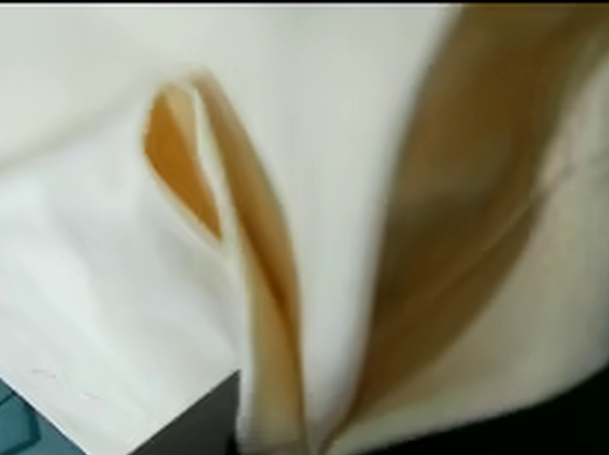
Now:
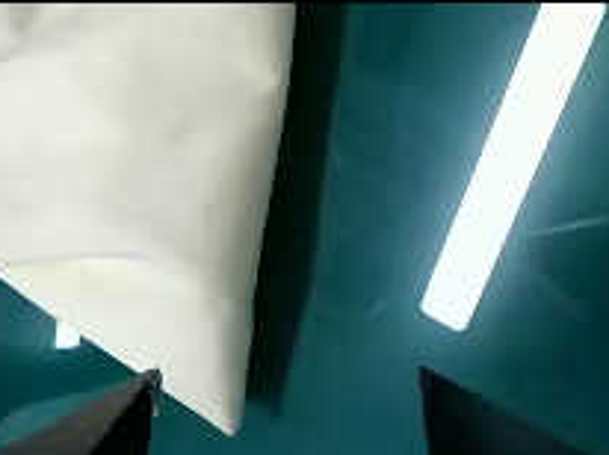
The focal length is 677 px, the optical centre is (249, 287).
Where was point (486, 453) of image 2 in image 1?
on the gripper
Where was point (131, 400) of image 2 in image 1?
on the gripper
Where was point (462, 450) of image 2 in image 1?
on the gripper
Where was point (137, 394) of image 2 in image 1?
on the gripper
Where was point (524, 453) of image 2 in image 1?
on the gripper
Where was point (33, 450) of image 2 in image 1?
on the gripper
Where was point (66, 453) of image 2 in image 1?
on the gripper
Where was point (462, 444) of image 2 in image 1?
on the gripper
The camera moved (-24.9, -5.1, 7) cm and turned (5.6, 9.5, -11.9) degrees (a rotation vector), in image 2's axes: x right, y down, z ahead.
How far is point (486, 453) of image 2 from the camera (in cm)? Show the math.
In image 1: it moves with the camera, so can't triangulate
Depth by eye ≈ 12.3 cm
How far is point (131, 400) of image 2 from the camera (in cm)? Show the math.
In image 1: it moves with the camera, so can't triangulate
Depth by eye ≈ 14.7 cm
